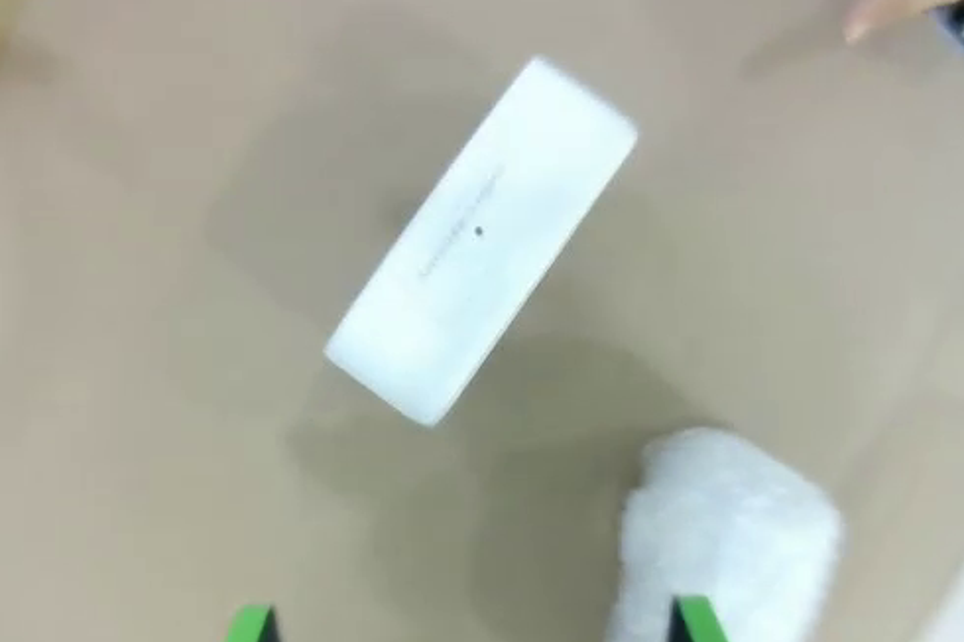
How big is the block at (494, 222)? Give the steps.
Actual size ≈ 13.3 cm
Opposite edges: (374, 393), (589, 89)
Apparent size = √((589 − 374)² + (393 − 89)²) = 372 px
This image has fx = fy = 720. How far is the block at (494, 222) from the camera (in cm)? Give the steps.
Depth = focal length × actual size / apparent size = 720 × 13.3 / 372 = 25.7 cm
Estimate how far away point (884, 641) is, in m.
0.380
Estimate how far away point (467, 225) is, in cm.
23.7
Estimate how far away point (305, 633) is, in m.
0.338
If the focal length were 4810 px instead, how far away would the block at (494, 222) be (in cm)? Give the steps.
Depth = focal length × actual size / apparent size = 4810 × 13.3 / 372 = 172.0 cm
